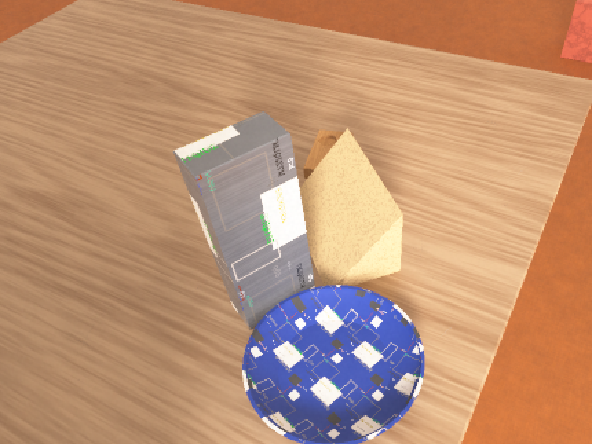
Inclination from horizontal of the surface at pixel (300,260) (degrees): 90 deg
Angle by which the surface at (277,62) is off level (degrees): 0 deg
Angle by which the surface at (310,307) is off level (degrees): 33 deg
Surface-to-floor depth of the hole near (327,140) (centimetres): 0.5 centimetres
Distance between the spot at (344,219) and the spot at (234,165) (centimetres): 18.2 centimetres
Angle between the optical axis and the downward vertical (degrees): 45 deg
